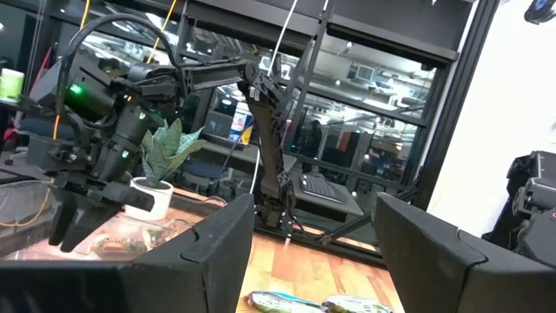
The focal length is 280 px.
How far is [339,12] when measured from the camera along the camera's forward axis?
10.051 feet

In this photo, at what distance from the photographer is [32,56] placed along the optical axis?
3457 mm

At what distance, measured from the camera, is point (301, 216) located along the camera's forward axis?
1058mm

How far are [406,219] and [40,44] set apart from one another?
478.7cm

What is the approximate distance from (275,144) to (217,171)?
51.1 centimetres

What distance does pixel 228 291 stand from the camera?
77 millimetres

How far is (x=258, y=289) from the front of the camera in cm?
50.2

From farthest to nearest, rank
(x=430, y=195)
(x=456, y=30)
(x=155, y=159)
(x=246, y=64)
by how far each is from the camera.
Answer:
(x=456, y=30) > (x=430, y=195) > (x=155, y=159) > (x=246, y=64)

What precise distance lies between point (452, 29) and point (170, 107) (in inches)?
139.41

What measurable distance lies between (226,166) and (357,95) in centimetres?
275.3

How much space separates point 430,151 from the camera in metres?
0.744

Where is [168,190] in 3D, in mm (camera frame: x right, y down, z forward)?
(-266, 75, 669)

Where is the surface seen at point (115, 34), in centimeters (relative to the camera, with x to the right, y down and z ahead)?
(-205.9, -156.2, 347.9)

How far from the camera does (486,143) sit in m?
3.078

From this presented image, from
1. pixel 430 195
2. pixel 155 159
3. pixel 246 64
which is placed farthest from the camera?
pixel 430 195

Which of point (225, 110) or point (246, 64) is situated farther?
point (225, 110)

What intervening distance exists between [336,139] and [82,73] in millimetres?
3324

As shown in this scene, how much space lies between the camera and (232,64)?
519 millimetres

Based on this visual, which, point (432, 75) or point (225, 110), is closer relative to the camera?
point (225, 110)

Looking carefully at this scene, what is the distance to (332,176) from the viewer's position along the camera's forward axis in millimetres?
3556

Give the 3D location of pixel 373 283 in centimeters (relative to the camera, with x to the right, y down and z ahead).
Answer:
(21.7, 29.2, 65.6)

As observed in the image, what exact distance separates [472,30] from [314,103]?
2.844 meters
